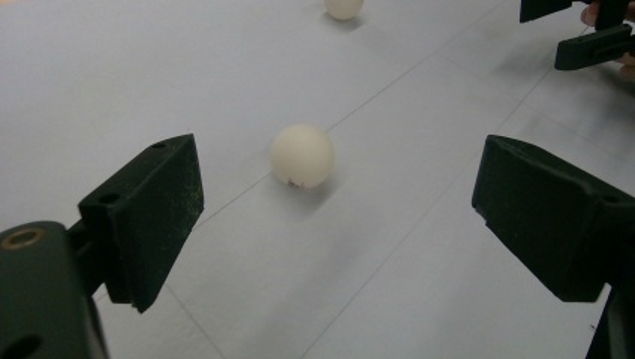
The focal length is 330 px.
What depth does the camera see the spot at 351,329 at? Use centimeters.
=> 16.6 centimetres
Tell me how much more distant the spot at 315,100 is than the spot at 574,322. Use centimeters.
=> 7.9 centimetres
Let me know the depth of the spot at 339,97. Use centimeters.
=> 26.4 centimetres
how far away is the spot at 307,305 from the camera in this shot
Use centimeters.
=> 17.0 centimetres
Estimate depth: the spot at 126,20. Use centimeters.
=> 29.4 centimetres
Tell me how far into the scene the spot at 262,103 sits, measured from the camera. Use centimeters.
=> 25.0 centimetres
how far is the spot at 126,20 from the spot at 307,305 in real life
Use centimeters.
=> 29.8 centimetres
